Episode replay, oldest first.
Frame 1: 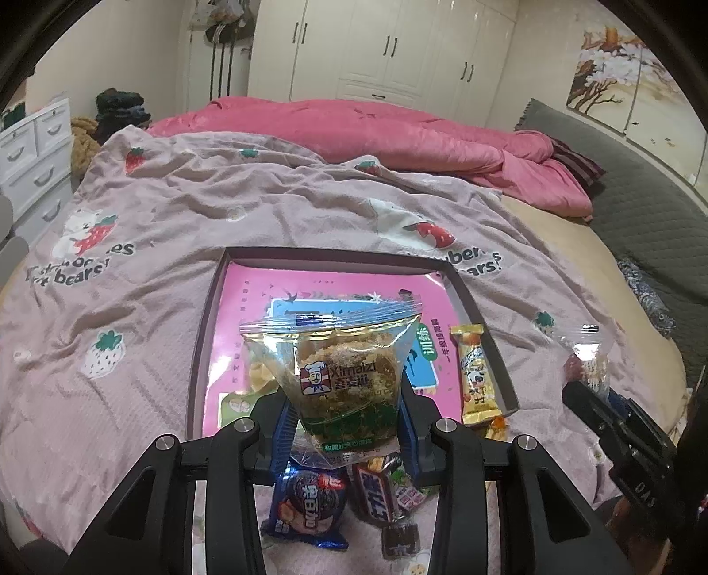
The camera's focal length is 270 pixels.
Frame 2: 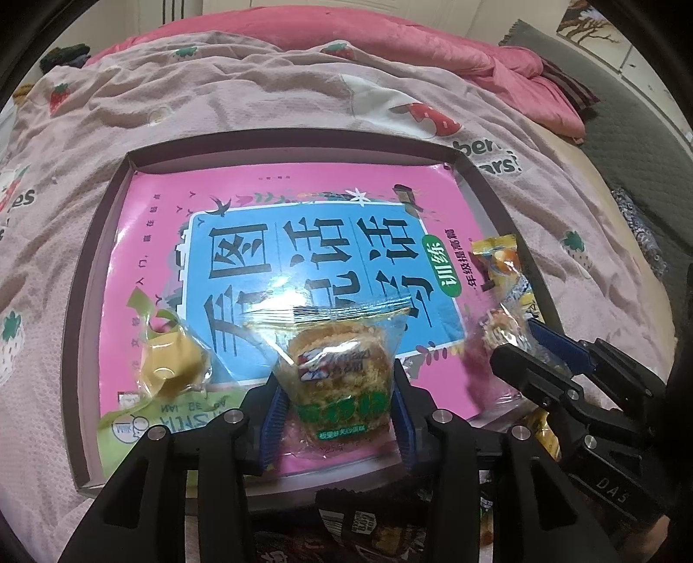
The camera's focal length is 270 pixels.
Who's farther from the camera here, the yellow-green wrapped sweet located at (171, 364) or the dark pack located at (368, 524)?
The yellow-green wrapped sweet
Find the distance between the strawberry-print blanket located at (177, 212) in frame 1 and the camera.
34.9 cm
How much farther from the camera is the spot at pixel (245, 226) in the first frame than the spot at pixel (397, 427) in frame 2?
28.9 cm
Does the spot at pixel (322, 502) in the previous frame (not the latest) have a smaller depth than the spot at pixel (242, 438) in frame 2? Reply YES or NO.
NO
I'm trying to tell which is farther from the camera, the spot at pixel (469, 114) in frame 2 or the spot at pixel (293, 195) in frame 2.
The spot at pixel (469, 114) in frame 2
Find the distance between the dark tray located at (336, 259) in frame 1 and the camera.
34.3 cm
